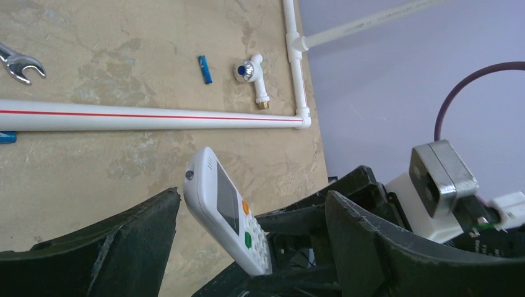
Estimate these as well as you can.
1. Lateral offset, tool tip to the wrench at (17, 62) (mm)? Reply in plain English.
The lateral offset of the wrench at (17, 62) from the gripper fingertips is 205 mm to the left.
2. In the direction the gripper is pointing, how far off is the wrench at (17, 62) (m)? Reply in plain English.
Projected onto the approach axis, the distance from the fingertips to the wrench at (17, 62) comes to 0.127 m.
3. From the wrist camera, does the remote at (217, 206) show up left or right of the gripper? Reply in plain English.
To line up with the remote at (217, 206), the gripper must shift left.
